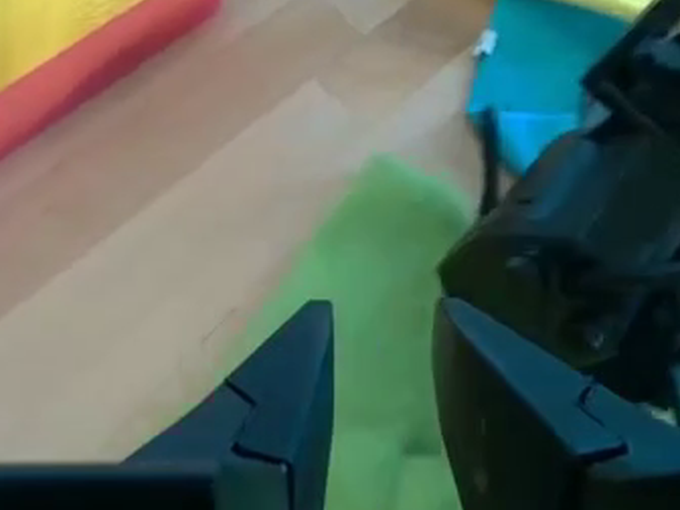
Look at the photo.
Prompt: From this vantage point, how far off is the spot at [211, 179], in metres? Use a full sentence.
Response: The camera is separated from the spot at [211, 179] by 0.362 metres.

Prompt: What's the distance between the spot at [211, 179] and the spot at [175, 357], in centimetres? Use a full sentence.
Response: The distance of the spot at [211, 179] from the spot at [175, 357] is about 9.9 centimetres.

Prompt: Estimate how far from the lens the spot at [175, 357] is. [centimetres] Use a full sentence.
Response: The range from the camera to the spot at [175, 357] is 33.4 centimetres.

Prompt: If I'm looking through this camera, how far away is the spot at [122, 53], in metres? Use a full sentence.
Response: The depth of the spot at [122, 53] is 0.336 metres.

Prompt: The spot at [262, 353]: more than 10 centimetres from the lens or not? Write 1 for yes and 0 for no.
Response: 0

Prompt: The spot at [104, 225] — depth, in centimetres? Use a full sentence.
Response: From where the picture was taken, the spot at [104, 225] is about 34.2 centimetres away.

